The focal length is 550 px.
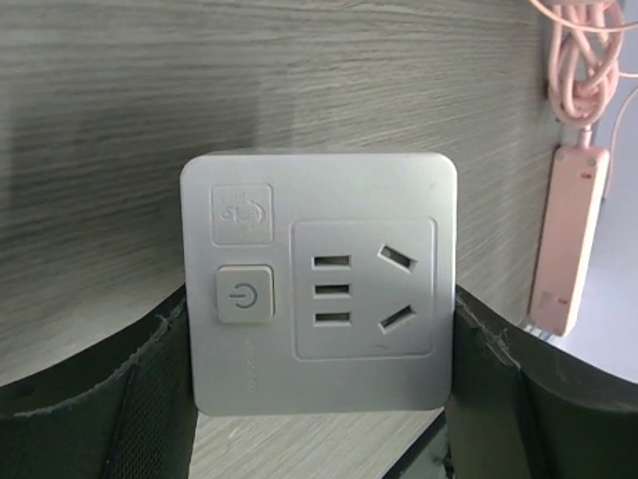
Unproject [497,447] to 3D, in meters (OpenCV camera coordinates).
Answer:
(0.032, 0.037, 0.095)

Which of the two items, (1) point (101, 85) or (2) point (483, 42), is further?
(2) point (483, 42)

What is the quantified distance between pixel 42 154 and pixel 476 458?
11.6 centimetres

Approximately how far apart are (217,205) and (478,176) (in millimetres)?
274

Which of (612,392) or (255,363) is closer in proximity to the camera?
(612,392)

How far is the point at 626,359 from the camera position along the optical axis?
74.4 centimetres

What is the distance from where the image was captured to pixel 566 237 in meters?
0.515

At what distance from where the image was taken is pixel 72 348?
0.148 meters

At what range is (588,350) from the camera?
0.773 m

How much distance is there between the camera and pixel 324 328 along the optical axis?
11.8cm

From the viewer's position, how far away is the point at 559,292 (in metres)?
0.545

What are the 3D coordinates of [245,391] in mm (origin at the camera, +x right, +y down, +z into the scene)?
(-16, 33, 120)

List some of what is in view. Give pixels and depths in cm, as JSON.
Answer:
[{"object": "socket", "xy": [319, 236], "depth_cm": 11.5}]

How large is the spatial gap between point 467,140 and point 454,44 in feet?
0.211

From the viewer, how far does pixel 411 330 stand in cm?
11.8

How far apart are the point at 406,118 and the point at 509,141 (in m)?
0.163

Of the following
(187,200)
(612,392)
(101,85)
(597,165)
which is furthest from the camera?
(597,165)

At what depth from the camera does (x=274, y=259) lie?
0.115 meters
